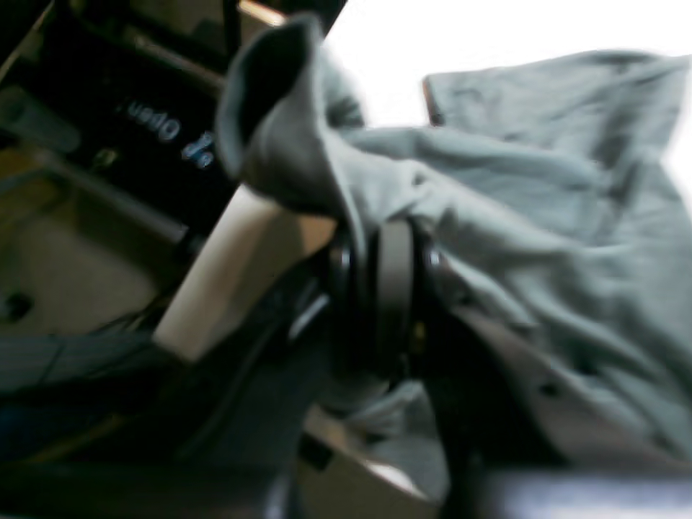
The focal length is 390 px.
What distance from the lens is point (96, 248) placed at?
1.232 meters

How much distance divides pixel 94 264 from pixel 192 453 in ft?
4.519

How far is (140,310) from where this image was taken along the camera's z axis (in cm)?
116.9

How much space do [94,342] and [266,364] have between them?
736 millimetres

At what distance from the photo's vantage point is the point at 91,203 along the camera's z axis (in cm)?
126.4

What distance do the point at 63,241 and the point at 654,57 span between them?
1473mm

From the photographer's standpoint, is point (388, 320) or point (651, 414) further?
point (651, 414)

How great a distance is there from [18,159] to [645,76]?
1675mm

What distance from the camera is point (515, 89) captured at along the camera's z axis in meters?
0.298

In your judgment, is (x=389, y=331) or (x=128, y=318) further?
(x=128, y=318)

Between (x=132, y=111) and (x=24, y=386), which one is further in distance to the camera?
(x=132, y=111)

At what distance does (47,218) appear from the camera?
128.5 centimetres

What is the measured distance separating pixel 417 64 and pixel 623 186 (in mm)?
203

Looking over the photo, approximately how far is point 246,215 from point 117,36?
2.792ft

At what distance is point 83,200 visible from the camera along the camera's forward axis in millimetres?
1272

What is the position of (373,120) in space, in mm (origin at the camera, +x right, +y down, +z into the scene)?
(25, -125, 352)

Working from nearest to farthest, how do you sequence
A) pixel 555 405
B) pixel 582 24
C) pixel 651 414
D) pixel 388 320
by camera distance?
pixel 555 405
pixel 388 320
pixel 651 414
pixel 582 24

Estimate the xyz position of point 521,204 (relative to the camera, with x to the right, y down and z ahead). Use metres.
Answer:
(0.126, -0.039, 0.272)

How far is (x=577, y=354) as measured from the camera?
0.790ft

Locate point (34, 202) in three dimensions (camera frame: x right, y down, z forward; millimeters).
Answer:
(-983, -181, 1307)

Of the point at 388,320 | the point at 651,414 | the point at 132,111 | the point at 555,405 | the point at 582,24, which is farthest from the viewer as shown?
the point at 132,111

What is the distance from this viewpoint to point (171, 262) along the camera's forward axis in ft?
3.876

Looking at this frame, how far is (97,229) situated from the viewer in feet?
4.077
